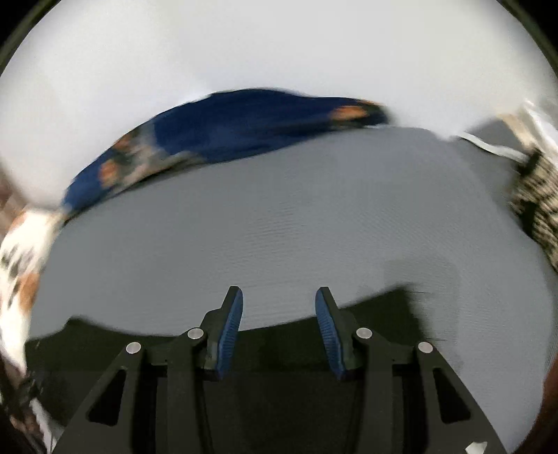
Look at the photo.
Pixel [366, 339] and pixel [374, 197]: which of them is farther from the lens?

pixel [374, 197]

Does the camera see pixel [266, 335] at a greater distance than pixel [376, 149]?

nope

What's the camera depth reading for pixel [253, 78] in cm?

approximately 33.8 centimeters

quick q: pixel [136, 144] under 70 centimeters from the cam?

yep

